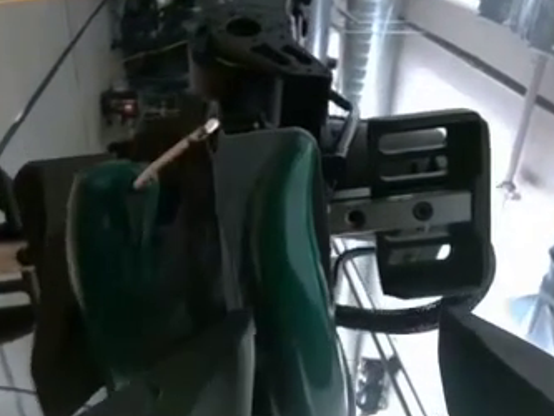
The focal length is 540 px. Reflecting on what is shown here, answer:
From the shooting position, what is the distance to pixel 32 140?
4047 mm

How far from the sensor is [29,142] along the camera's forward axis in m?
3.960

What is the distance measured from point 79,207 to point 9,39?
4179 millimetres

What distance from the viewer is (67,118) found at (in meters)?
5.032

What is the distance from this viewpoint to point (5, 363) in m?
3.338

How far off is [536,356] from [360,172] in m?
0.101

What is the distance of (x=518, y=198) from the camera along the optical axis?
3.346 metres

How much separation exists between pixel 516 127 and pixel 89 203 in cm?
362.8

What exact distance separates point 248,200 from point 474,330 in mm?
51

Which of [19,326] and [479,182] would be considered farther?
[19,326]

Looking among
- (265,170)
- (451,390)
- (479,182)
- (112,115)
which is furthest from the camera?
(112,115)

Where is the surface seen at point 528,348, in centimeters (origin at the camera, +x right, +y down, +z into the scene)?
(4.0, 2.2, 8.2)

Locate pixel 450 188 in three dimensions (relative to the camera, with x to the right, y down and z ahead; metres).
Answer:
(0.054, -0.006, 0.166)

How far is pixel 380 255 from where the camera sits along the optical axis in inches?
6.98

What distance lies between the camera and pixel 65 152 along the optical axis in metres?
4.965

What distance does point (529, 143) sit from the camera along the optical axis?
10.634 ft

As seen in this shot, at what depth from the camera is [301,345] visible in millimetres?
94

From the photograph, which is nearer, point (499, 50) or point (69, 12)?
point (499, 50)

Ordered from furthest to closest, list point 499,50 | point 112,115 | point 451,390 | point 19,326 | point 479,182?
point 112,115 > point 499,50 > point 19,326 > point 479,182 > point 451,390

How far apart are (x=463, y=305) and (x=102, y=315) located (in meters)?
0.117

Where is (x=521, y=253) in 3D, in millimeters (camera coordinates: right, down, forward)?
(1536, 288, 3296)

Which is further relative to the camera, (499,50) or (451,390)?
(499,50)

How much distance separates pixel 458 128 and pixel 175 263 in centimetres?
9.8
